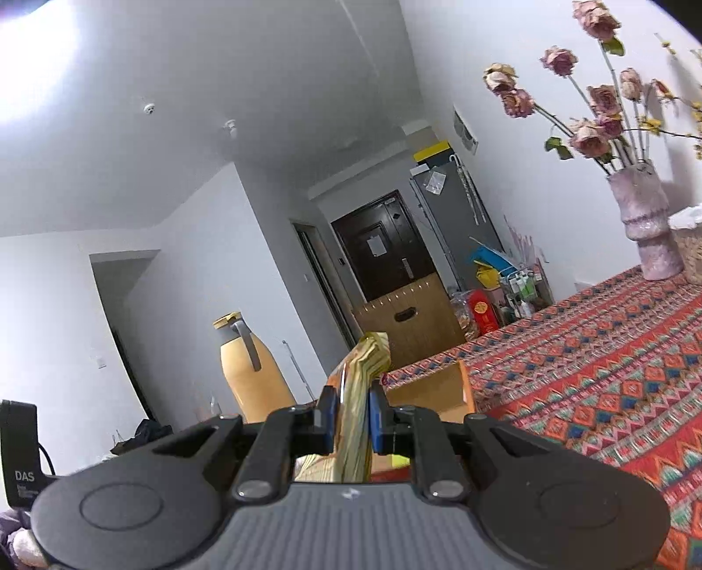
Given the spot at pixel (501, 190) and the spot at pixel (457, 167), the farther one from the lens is the spot at pixel (457, 167).
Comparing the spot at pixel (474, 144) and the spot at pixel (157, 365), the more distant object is the spot at pixel (157, 365).
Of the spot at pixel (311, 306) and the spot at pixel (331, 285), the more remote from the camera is the spot at pixel (331, 285).
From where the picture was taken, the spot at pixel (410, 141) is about 3.47 metres away.
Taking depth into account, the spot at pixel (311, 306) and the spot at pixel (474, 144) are 2.18 metres apart.
